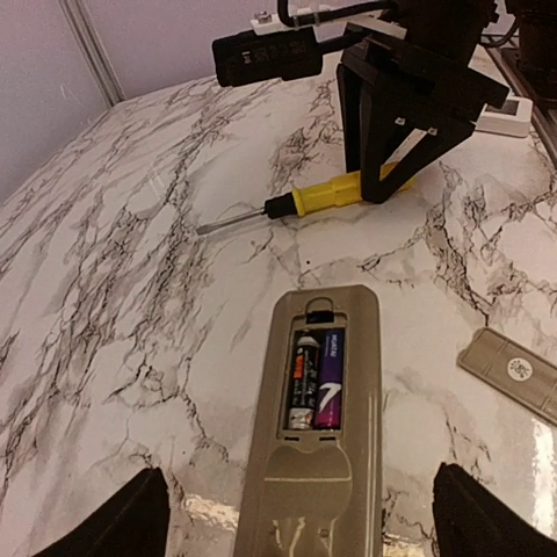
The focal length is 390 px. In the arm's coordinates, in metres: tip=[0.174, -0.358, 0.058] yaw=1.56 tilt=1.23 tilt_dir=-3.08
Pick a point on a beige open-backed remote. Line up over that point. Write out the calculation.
Beige open-backed remote: at (311, 489)
Going straight down, the gripper lands at: (318, 511)
Offset right in the picture ~ -0.002 m
Offset up in the picture ~ 0.008 m
Picture right, in the arm's axes = (cos(yaw), sin(yaw)) = (cos(1.56), sin(1.56)) = (0.011, 1.000)
Picture up, in the arm's axes = (-sin(yaw), cos(yaw)) = (-1.000, 0.011)
Move = offset right * picture right + offset up * picture up = -0.002 * (0.011, 1.000) + 0.008 * (-1.000, 0.011) = (-0.008, -0.002) m
New position = tip + move = (0.174, -0.358) + (-0.008, -0.002) = (0.166, -0.360) m
Distance to move = sqrt((-0.008)**2 + (-0.002)**2) = 0.008 m
Lined up before moving (within 0.02 m)? 0.008 < 0.02, so yes
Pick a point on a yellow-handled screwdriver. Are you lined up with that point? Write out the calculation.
Yellow-handled screwdriver: at (323, 194)
Going straight down, the gripper lands at: (318, 511)
Offset right in the picture ~ 0.010 m
Offset up in the picture ~ 0.186 m
Picture right, in the arm's axes = (cos(yaw), sin(yaw)) = (cos(1.56), sin(1.56)) = (0.011, 1.000)
Picture up, in the arm's axes = (-sin(yaw), cos(yaw)) = (-1.000, 0.011)
Move = offset right * picture right + offset up * picture up = 0.010 * (0.011, 1.000) + 0.186 * (-1.000, 0.011) = (-0.186, 0.012) m
New position = tip + move = (0.174, -0.358) + (-0.186, 0.012) = (-0.012, -0.346) m
Distance to move = sqrt((-0.186)**2 + 0.012**2) = 0.186 m
Lined up (within 0.02 m)? 0.186 >= 0.02, so no
